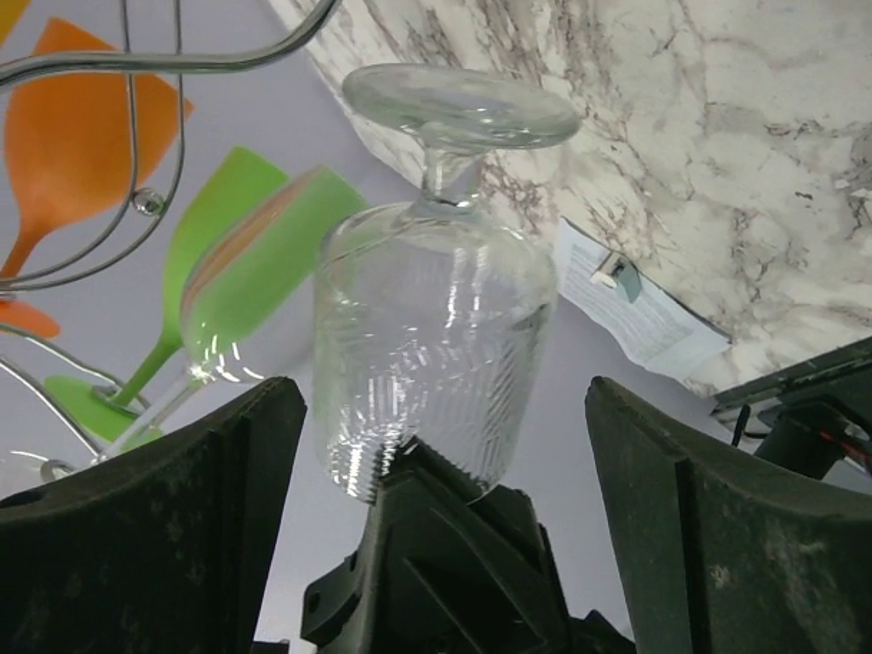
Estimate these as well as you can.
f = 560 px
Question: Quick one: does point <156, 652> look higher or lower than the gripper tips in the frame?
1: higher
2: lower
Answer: 2

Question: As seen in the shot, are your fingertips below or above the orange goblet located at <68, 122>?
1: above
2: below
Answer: 2

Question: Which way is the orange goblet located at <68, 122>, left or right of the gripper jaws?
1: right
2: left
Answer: 2

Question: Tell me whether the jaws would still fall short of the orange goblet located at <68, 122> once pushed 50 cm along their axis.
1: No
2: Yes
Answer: 1

